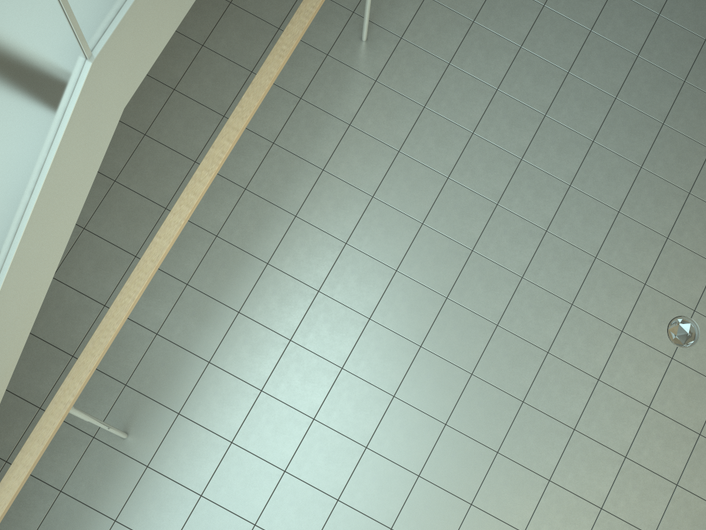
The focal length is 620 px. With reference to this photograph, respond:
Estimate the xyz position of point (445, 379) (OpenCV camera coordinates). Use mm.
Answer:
(511, 615, 3414)

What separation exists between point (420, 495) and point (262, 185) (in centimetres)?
195

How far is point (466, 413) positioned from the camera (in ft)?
11.0

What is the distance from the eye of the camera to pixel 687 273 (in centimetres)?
377

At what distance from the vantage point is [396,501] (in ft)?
10.3

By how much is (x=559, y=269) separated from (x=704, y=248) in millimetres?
888

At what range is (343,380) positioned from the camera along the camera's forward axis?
337cm

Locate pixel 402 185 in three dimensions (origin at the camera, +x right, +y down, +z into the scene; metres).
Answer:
(0.29, -0.43, 3.86)

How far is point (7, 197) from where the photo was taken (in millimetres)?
1904

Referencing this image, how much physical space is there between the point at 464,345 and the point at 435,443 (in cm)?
58

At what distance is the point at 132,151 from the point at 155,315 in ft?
3.17

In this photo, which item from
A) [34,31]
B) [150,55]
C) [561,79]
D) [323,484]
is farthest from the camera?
[561,79]

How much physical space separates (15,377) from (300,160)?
1970 millimetres

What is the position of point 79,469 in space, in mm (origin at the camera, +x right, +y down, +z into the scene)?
(-1431, 1033, 3086)

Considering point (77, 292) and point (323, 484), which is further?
point (77, 292)

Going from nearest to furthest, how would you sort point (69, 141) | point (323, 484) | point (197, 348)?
point (69, 141) → point (323, 484) → point (197, 348)

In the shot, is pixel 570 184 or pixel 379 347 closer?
pixel 379 347

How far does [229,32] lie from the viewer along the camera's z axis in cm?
416

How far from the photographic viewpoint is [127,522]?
2991 millimetres

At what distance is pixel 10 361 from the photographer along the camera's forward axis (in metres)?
2.16

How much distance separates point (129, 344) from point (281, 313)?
83 cm

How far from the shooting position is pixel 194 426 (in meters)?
3.22

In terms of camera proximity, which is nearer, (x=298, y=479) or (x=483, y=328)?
(x=298, y=479)
